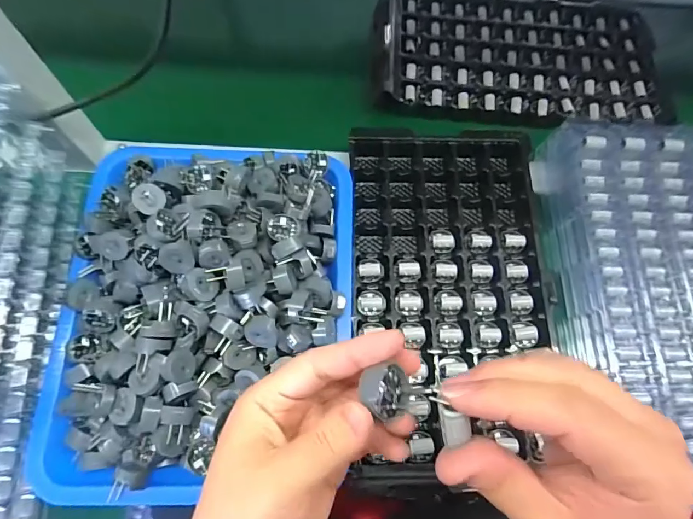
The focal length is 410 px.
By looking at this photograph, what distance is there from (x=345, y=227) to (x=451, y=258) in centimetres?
11.5

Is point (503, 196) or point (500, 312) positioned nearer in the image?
point (500, 312)

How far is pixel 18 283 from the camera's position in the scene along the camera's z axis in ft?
1.123

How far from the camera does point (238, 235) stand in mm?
370

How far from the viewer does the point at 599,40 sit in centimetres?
55.6

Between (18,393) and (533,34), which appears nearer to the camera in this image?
(18,393)

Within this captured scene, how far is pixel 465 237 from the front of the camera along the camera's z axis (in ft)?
1.435

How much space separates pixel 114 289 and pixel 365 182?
0.275 meters

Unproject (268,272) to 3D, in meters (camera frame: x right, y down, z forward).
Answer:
(-0.070, 0.012, 0.375)

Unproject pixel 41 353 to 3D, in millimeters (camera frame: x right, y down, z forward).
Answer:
(-270, 83, 369)

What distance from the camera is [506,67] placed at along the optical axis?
531mm

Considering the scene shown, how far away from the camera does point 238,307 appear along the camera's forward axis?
0.356 metres

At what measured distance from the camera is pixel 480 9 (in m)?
0.564

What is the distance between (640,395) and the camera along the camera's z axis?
0.366m

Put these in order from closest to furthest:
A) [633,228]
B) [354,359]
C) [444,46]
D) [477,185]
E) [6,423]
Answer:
[354,359], [6,423], [633,228], [477,185], [444,46]

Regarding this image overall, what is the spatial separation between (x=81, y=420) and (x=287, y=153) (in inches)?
12.03

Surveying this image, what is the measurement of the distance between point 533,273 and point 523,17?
14.74 inches

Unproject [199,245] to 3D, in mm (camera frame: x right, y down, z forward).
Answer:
(-124, -12, 351)

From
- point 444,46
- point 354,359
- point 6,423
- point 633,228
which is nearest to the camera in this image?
point 354,359

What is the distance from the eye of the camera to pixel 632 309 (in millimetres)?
386

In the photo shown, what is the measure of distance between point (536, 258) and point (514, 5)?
0.378 m

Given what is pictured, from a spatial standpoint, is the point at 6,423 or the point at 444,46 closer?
the point at 6,423

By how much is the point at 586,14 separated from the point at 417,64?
257 mm
